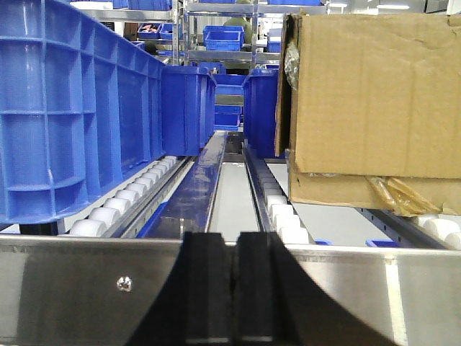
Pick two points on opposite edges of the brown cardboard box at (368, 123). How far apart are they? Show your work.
Actual size ≈ 18.7 cm
Edges: (367, 207), (370, 15)
Size in the image = √((370 - 367)² + (207 - 15)²) = 192 px
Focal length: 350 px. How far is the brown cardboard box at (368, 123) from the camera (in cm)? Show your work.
Depth = focal length × actual size / size in the image = 350 × 18.7 / 192 = 34.1 cm
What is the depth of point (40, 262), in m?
0.206
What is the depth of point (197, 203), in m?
0.347
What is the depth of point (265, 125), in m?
0.684
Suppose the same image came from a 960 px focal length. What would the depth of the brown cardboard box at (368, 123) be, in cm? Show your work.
Depth = focal length × actual size / size in the image = 960 × 18.7 / 192 = 93.5 cm
